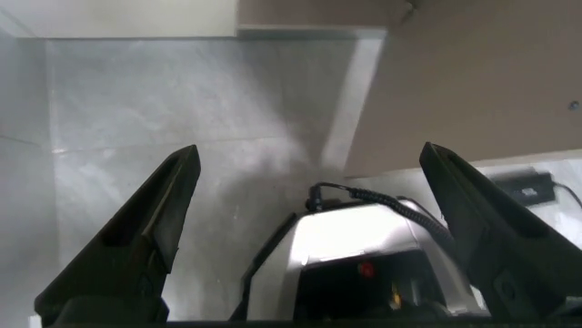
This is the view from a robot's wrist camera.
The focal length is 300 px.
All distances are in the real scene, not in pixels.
The segment joining the point at (463, 302) and the point at (42, 22) has a length of 0.974 meters.
Between the point at (227, 173) and the point at (463, 302), the one lying at greater depth is the point at (227, 173).
The point at (311, 285) is at a depth of 0.549 meters.
Ranking the point at (347, 235) and the point at (153, 97) by depth, the farther comes out as the point at (153, 97).
